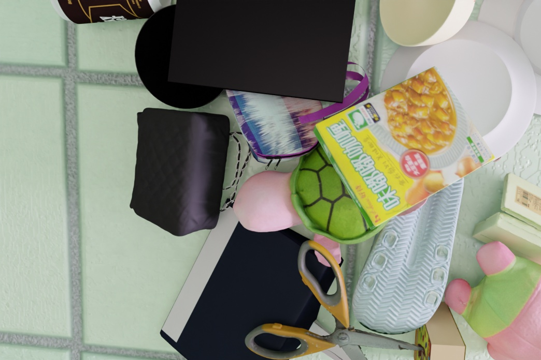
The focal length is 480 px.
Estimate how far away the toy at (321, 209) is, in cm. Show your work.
Edge pixels: (275, 171), (339, 262)
Physical size ~ 13.8 cm
Apparent size = sqrt((339 - 275)**2 + (262 - 171)**2) = 111 px
Depth = focal length * physical size / apparent size = 480 * 13.8 / 111 = 59.7 cm
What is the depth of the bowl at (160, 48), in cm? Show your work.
Edge pixels: (151, 15), (202, 106)
Physical size ~ 13.2 cm
Apparent size = sqrt((202 - 151)**2 + (106 - 15)**2) = 104 px
Depth = focal length * physical size / apparent size = 480 * 13.2 / 104 = 60.9 cm
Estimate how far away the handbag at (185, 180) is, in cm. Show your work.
Edge pixels: (179, 110), (179, 236)
Physical size ~ 16.6 cm
Apparent size = 236 - 110 = 126 px
Depth = focal length * physical size / apparent size = 480 * 16.6 / 126 = 63.2 cm
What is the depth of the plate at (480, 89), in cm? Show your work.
Edge pixels: (399, 47), (530, 124)
Physical size ~ 18.6 cm
Apparent size = sqrt((530 - 399)**2 + (124 - 47)**2) = 152 px
Depth = focal length * physical size / apparent size = 480 * 18.6 / 152 = 58.7 cm
